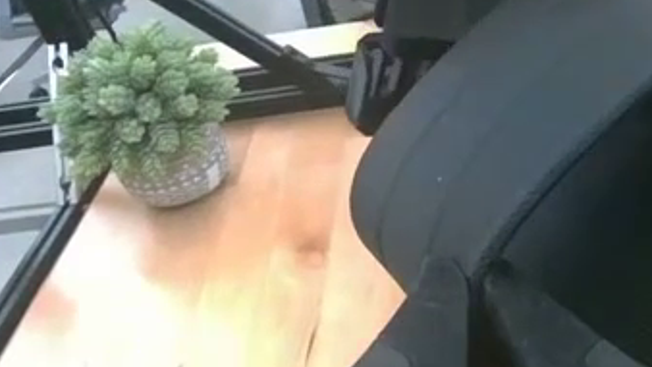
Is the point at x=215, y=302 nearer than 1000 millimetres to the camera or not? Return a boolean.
True
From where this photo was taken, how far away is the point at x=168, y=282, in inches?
About 19.4 inches.
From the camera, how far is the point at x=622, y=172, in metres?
About 0.142 metres.
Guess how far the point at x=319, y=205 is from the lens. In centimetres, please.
About 51.7 centimetres.
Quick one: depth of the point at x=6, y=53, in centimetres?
About 317.3 centimetres.
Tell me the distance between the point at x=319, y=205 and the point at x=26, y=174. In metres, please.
About 2.035 metres.
